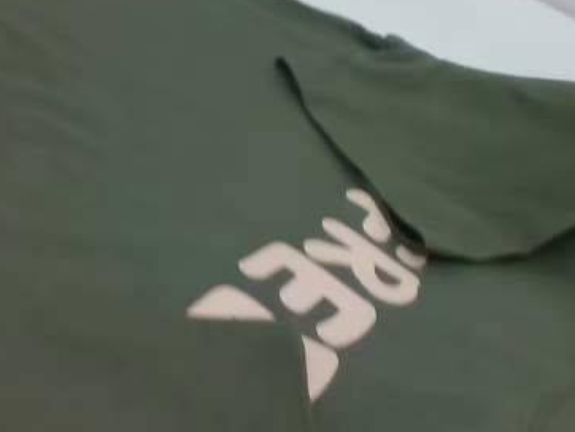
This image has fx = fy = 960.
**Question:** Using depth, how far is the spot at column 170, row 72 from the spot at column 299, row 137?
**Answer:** ~7.6 cm

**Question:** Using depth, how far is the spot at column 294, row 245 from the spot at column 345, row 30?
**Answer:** ~26.0 cm

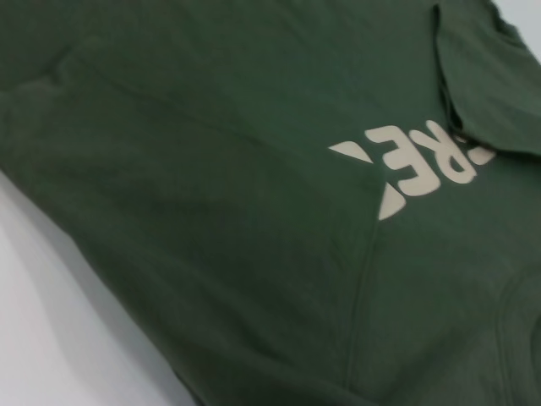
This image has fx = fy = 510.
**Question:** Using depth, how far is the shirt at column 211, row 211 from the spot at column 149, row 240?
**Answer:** ~3.4 cm

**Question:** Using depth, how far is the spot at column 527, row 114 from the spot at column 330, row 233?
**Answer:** ~25.0 cm

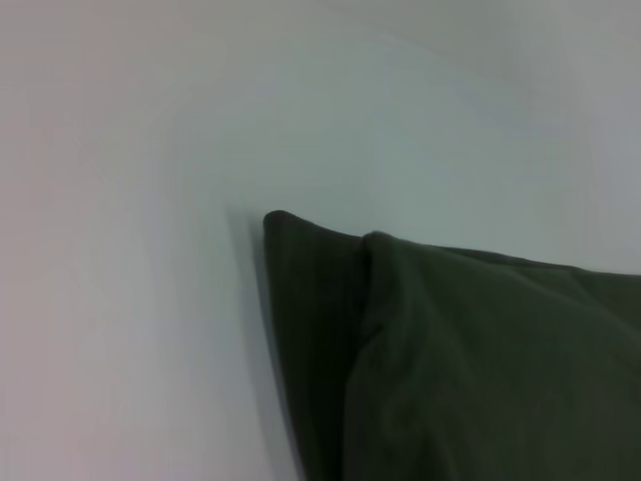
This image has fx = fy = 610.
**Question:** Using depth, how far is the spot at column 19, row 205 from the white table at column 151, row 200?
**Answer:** ~4.4 cm

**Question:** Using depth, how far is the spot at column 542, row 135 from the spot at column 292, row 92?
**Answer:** ~21.2 cm

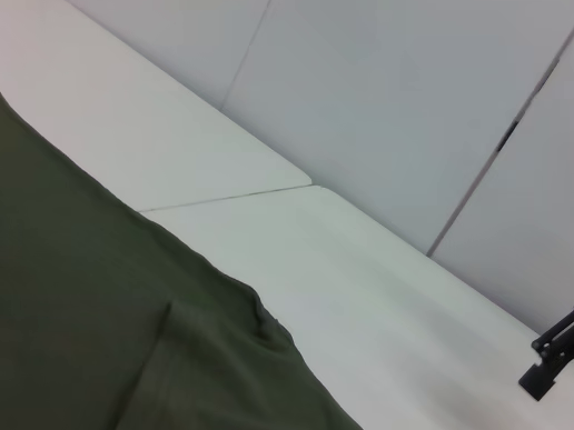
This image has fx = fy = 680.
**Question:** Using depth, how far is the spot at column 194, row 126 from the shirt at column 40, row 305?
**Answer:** ~49.6 cm

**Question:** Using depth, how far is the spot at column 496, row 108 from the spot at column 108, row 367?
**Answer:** ~59.5 cm

